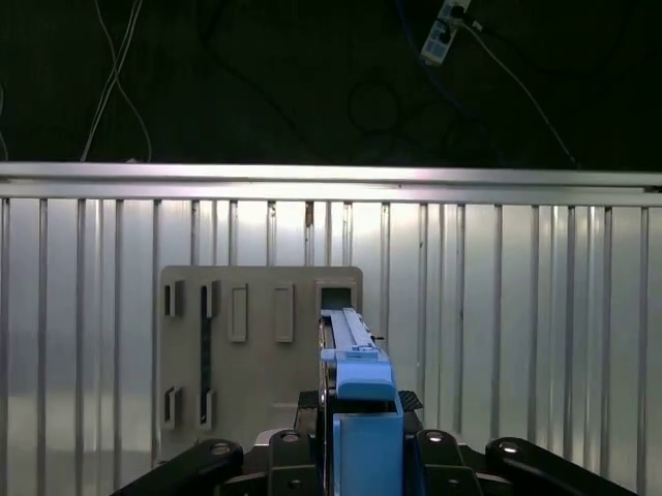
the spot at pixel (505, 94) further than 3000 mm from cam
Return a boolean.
false

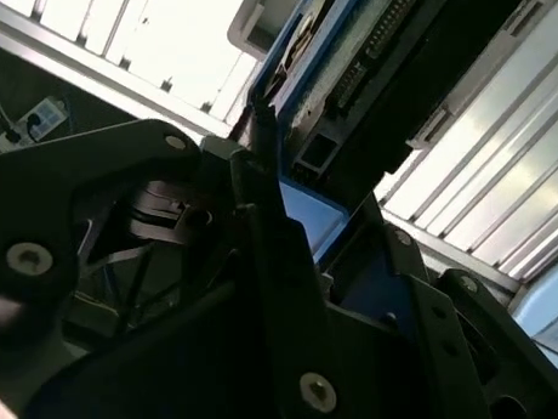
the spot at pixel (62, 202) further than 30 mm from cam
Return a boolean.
true

